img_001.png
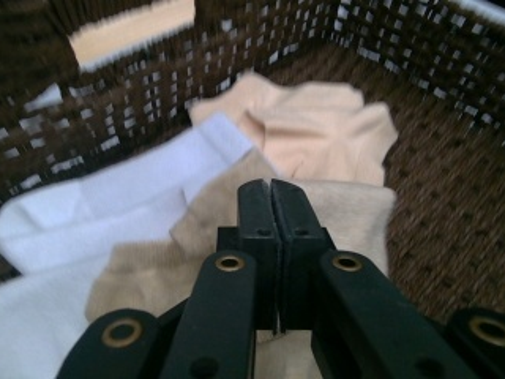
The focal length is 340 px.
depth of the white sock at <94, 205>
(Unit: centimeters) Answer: Approximately 18.7 centimetres.
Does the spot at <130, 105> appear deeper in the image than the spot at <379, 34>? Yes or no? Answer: No.
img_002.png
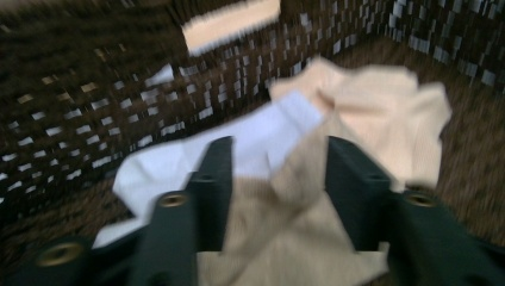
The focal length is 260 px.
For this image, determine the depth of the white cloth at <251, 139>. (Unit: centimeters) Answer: Approximately 18.9 centimetres.
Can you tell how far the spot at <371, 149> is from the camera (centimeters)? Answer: Approximately 17.8 centimetres.
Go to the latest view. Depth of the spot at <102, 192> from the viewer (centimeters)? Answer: Approximately 17.6 centimetres.
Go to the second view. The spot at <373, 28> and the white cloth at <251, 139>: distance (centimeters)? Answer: Approximately 19.4 centimetres.
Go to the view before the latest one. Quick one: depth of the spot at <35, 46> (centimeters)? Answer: Approximately 14.9 centimetres.
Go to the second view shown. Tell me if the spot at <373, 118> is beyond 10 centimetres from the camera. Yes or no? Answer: Yes.
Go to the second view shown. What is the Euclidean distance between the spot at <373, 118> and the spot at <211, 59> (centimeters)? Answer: Approximately 12.3 centimetres.
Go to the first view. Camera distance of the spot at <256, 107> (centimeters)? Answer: Approximately 24.2 centimetres.
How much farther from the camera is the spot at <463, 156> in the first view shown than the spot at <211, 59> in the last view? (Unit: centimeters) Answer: 6.9 centimetres.
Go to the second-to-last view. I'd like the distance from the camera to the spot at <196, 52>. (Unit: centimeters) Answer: Approximately 21.4 centimetres.
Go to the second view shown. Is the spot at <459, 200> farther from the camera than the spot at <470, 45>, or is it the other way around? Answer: The spot at <470, 45>.
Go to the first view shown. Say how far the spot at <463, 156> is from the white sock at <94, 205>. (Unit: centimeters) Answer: Approximately 24.5 centimetres.
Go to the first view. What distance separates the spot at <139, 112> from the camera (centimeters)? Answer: Approximately 21.4 centimetres.
